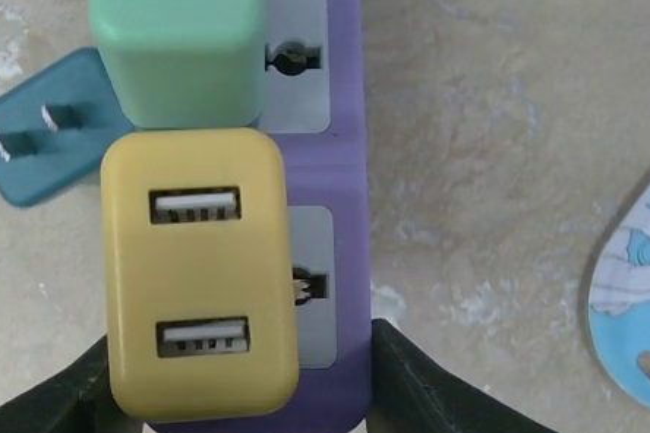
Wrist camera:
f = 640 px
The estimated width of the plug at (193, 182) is 0.028 metres.
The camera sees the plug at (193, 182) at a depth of 0.097 metres.
